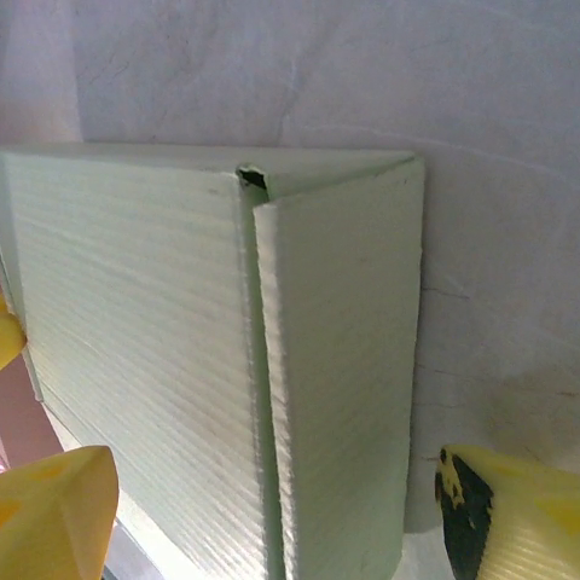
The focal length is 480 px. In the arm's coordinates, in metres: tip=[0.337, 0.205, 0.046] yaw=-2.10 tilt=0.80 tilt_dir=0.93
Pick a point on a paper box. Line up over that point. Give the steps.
Paper box: at (129, 328)
Where the gripper would land: (275, 470)
Error right in the picture ~ -0.041 m
Error up in the picture ~ 0.020 m
Picture right, in the arm's axes = (cos(yaw), sin(yaw)) = (cos(-2.10), sin(-2.10)) = (-0.505, -0.863)
Picture up, in the arm's axes = (-sin(yaw), cos(yaw)) = (0.863, -0.505)
Move = error right * picture right + error up * picture up = -0.041 * (-0.505, -0.863) + 0.020 * (0.863, -0.505) = (0.038, 0.025) m
Goal = tip + move = (0.337, 0.205) + (0.038, 0.025) = (0.375, 0.230) m
Length of the move = sqrt(0.038**2 + 0.025**2) = 0.045 m
Lined up before the move (within 0.02 m)? 0.045 >= 0.02, so no
